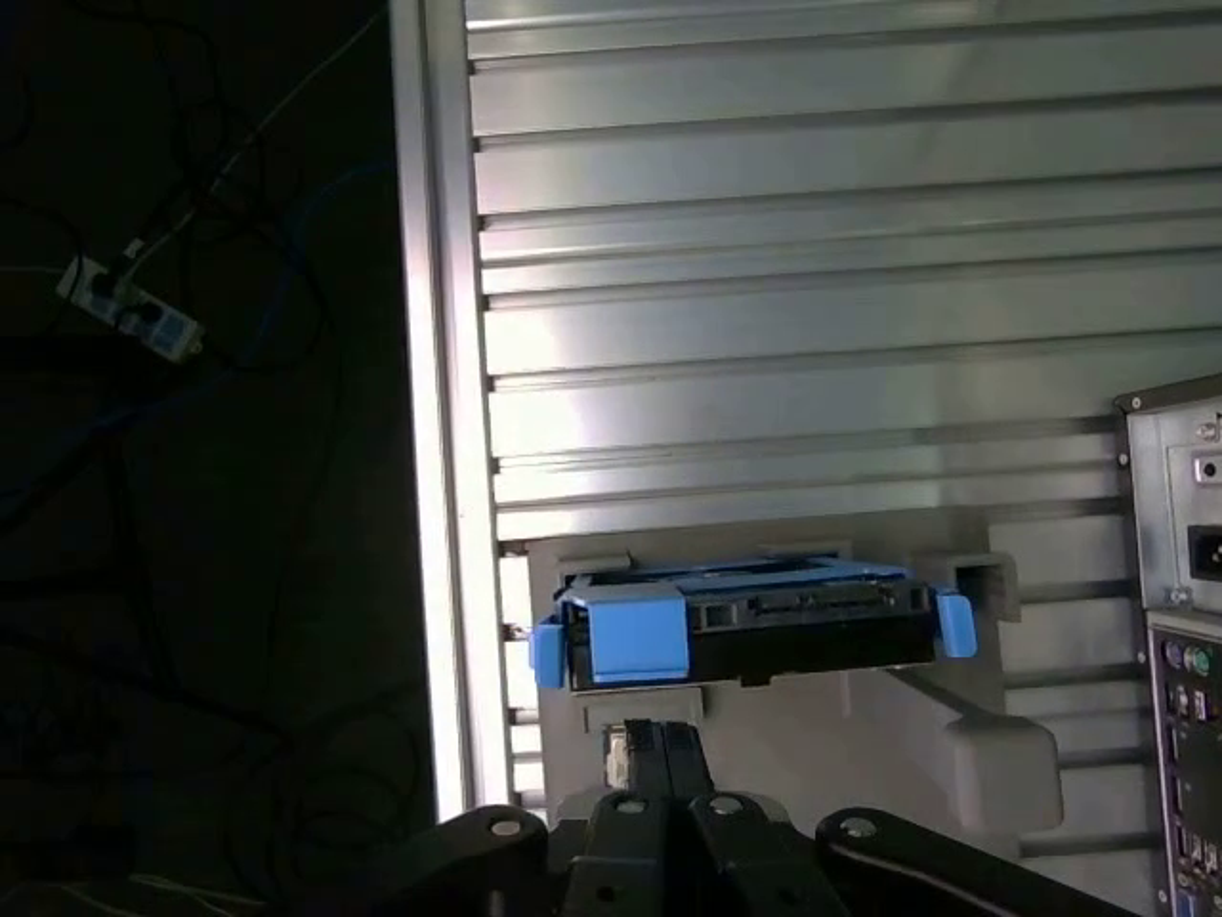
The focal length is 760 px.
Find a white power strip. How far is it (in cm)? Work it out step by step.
Pixel: (128, 310)
Edge pixels: (65, 272), (198, 350)
Apparent size = √((198 − 65)² + (350 − 272)²) = 154 px
Actual size ≈ 24.2 cm
Distance from the camera = focal length × actual size / apparent size = 760 × 24.2 / 154 = 119.4 cm
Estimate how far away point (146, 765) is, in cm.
117.1
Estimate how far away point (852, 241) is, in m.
0.37
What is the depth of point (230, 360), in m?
1.20
